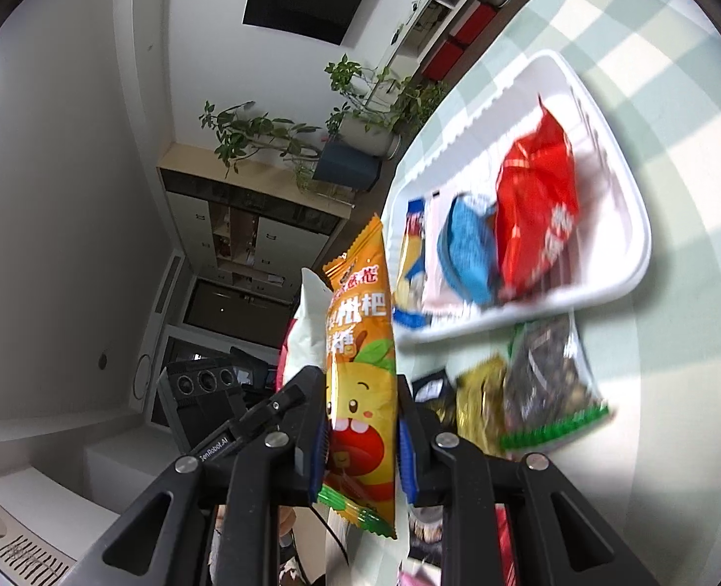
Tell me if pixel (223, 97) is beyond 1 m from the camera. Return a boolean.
True
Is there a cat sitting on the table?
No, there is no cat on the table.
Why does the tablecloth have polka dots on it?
It's checkered, not polka-dotted.
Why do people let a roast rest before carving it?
Resting helps the meat keep more of its juices when it's cut.
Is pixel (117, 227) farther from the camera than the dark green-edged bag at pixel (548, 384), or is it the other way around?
Pixel (117, 227).
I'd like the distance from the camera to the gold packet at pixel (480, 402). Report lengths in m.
0.16 m.
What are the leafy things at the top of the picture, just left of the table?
Potted plants
